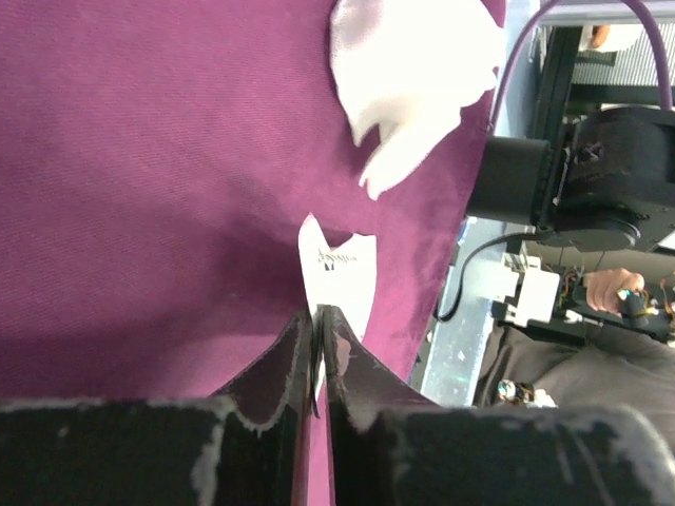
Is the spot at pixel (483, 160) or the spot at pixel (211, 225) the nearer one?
The spot at pixel (211, 225).

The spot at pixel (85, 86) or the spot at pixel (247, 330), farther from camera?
The spot at pixel (247, 330).

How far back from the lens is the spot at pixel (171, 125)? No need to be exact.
Roughly 11 cm.

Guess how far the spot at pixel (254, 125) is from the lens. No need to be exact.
Roughly 14 cm.

